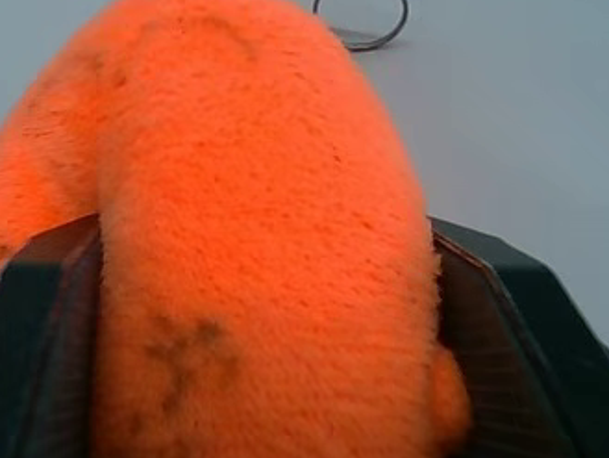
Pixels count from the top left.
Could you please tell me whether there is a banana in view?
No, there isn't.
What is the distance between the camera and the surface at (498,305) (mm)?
74 millimeters
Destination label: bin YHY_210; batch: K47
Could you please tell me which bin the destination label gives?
YHY_210
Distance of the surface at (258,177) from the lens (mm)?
79 millimeters
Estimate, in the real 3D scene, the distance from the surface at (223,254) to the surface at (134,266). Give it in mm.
10 millimeters
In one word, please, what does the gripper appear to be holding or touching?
Plush
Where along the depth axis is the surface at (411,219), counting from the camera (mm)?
83 millimeters
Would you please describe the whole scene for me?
A fuzzy, bright orange object that looks like a plush toy fills most of the view, with a few dark smudges on its surface. It sits between the dark jaws of a gripper. Behind it is a plain pale grey surface, with part of a thin, dark wire loop visible at the top.
